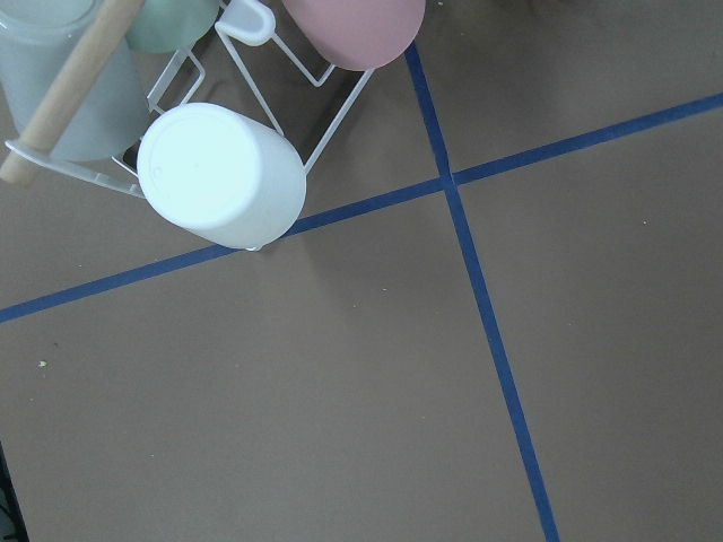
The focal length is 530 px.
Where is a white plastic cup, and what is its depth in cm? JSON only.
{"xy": [219, 174], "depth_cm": 23.5}
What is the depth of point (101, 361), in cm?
40.9
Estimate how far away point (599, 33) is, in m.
0.377
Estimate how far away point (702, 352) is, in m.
0.375
